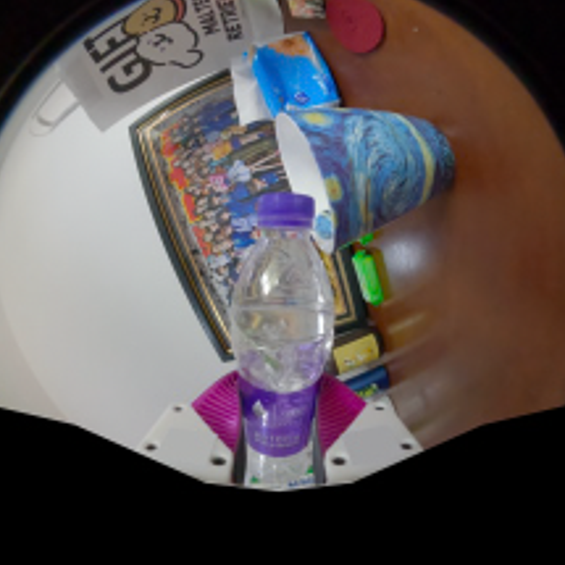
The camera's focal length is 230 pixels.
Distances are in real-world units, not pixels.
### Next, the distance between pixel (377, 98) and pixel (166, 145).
416 millimetres

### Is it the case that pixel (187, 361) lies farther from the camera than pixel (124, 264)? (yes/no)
yes

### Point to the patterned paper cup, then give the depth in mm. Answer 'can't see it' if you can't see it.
(392, 158), 92 millimetres

